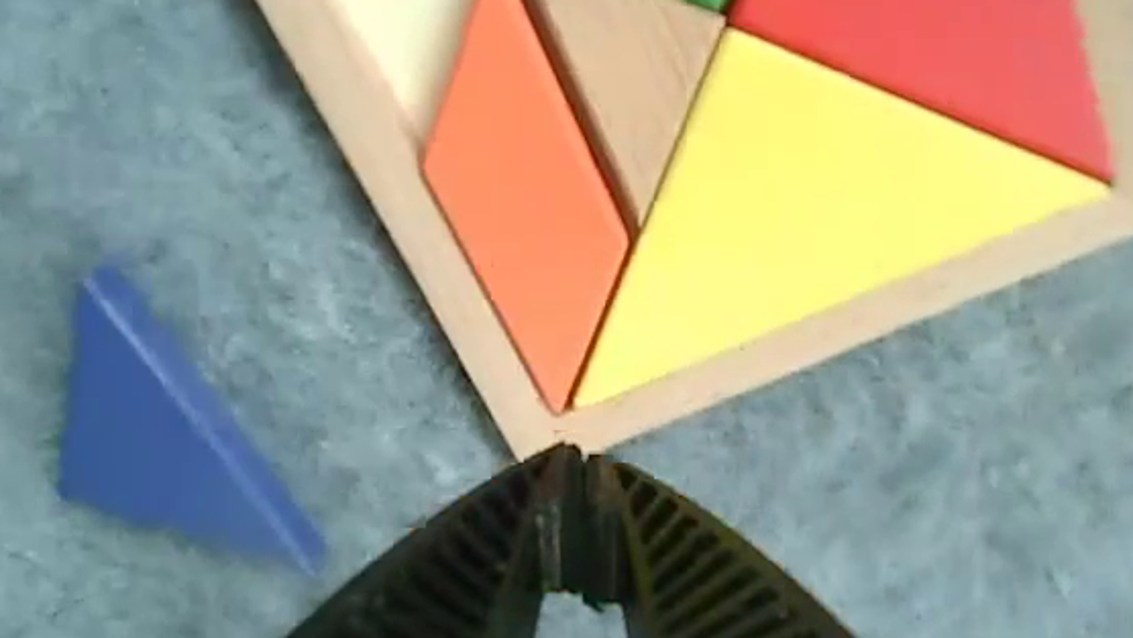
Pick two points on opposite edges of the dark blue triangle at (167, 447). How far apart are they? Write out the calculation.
Real size ≈ 3.0 cm
Edge pixels: (89, 505), (225, 405)
Size in the image = √((225 - 89)² + (505 - 405)²) = 169 px
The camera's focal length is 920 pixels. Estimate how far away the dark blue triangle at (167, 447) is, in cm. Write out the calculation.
Distance = focal length × real size / size in the image = 920 × 3.0 / 169 = 16.3 cm
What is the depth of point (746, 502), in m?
0.18
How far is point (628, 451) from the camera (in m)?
0.17
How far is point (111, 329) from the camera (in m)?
0.15
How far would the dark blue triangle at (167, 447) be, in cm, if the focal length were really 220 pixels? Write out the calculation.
Distance = focal length × real size / size in the image = 220 × 3.0 / 169 = 3.9 cm
